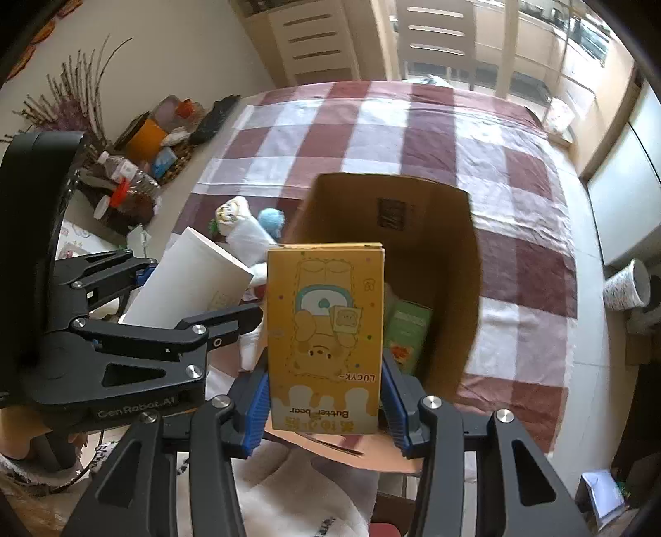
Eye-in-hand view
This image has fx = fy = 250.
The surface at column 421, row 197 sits 20.5 cm from the camera.
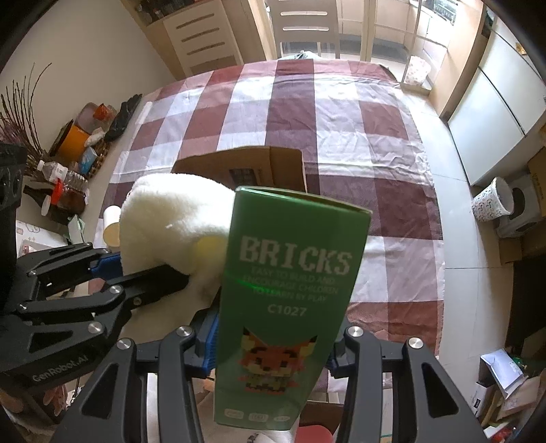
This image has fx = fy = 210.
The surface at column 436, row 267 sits 25.8 cm from the camera.
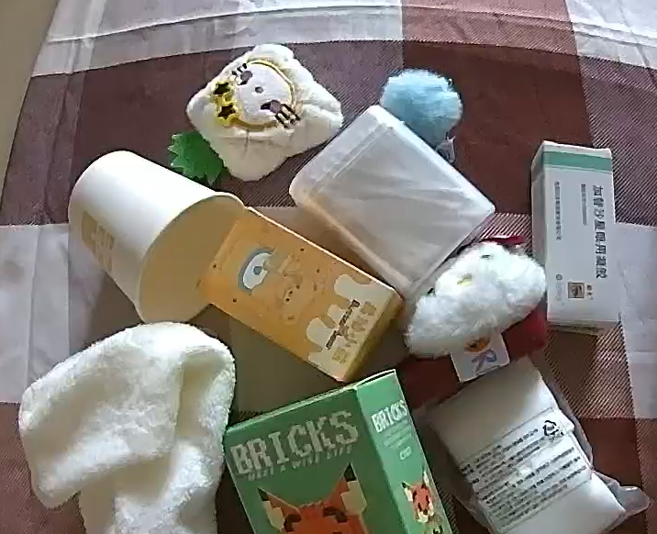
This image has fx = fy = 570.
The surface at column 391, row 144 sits 26.4 cm from the camera.
